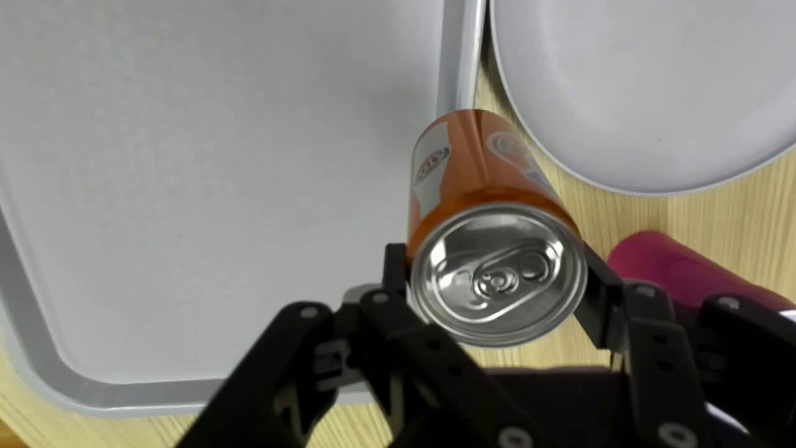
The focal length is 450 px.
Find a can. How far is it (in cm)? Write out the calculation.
Pixel: (495, 256)
Opposite edges: (408, 228), (576, 228)
Size in pixels = 576 − 408 = 168 px
True size ≈ 5.2 cm
Depth = focal length × true size ÷ size in pixels = 450 × 5.2 ÷ 168 = 13.9 cm
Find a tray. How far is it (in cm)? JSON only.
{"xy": [214, 122], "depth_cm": 26.9}
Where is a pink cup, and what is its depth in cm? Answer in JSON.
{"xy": [650, 259], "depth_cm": 31.6}
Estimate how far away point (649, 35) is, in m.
0.274
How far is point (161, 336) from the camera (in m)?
0.333
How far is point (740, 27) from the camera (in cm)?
27.8
